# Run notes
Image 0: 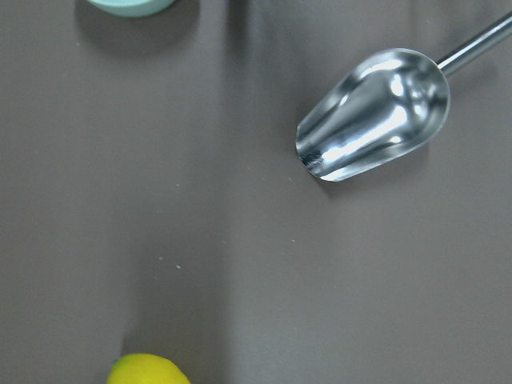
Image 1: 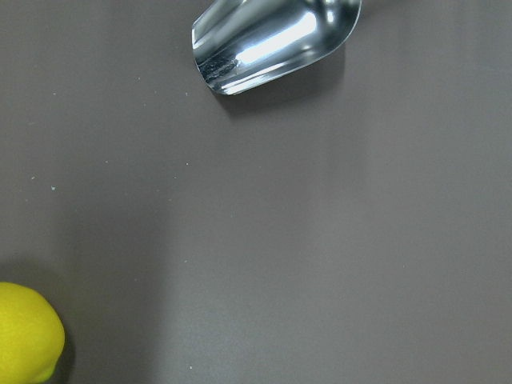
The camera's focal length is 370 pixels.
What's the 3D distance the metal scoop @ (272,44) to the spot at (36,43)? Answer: That's roughly 21 centimetres.
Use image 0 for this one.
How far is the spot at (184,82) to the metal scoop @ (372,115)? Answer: Around 19 centimetres, point to point.
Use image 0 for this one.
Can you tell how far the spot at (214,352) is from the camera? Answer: I'd say 36 centimetres.
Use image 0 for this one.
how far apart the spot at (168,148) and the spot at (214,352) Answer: Approximately 21 centimetres.
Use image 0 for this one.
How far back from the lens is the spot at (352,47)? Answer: Maybe 39 centimetres.
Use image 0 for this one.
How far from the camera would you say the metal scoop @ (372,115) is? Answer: About 36 centimetres.
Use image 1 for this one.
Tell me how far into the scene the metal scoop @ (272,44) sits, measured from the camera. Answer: Maybe 31 centimetres.
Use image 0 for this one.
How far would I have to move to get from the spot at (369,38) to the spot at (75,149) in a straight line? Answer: I get 33 centimetres.
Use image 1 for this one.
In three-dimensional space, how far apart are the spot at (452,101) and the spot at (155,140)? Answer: approx 28 centimetres
